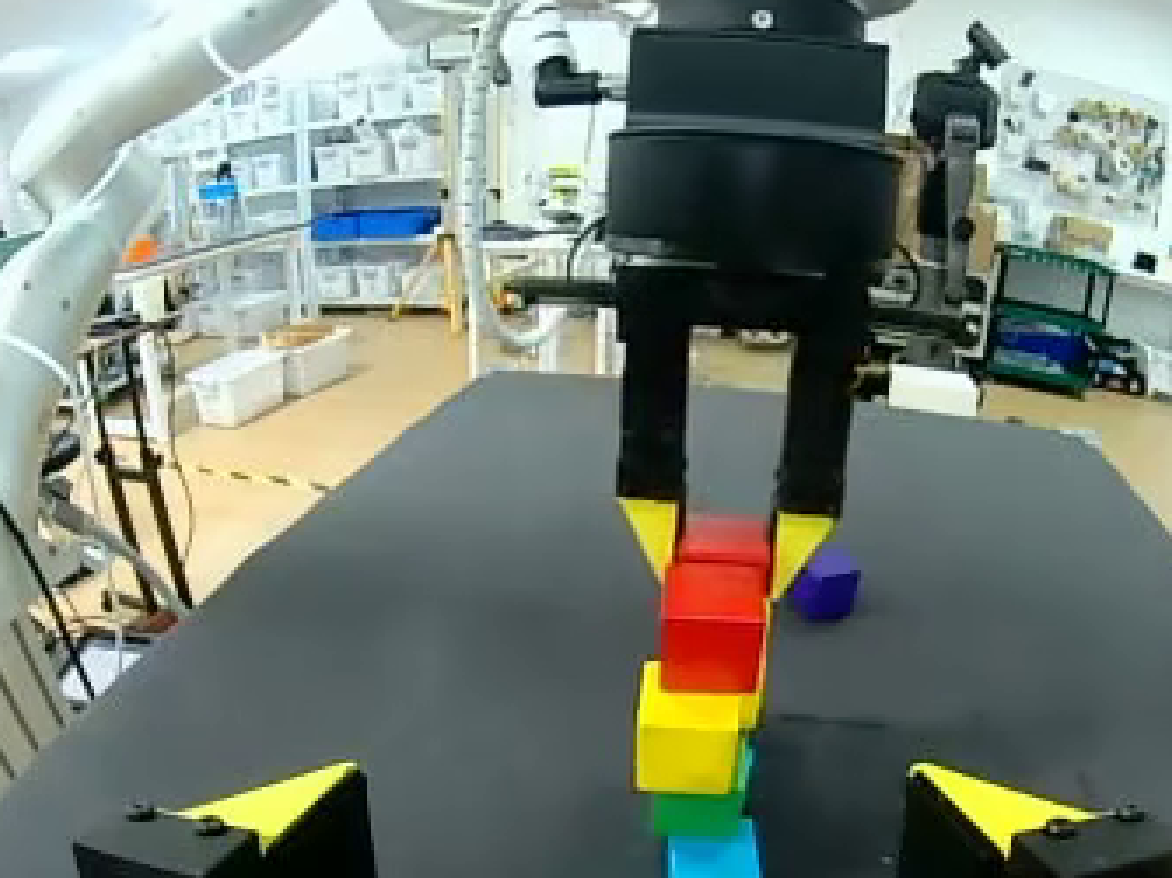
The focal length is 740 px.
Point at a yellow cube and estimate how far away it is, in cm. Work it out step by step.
Position in the image: (690, 732)
Endpoints: (637, 724), (740, 745)
Apparent size = √((740 − 637)² + (745 − 724)²) = 105 px
Physical size ≈ 3.1 cm
Distance = focal length × physical size ÷ apparent size = 740 × 3.1 ÷ 105 = 21.8 cm
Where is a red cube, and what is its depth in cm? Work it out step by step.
Position in the image: (715, 603)
Endpoints: (709, 689), (716, 563)
Apparent size = √((716 − 709)² + (689 − 563)²) = 126 px
Physical size ≈ 3.9 cm
Distance = focal length × physical size ÷ apparent size = 740 × 3.9 ÷ 126 = 22.9 cm
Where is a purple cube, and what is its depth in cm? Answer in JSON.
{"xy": [823, 592], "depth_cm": 40.4}
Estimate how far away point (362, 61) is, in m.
3.71
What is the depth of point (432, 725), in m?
0.32
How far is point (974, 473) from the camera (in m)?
0.61
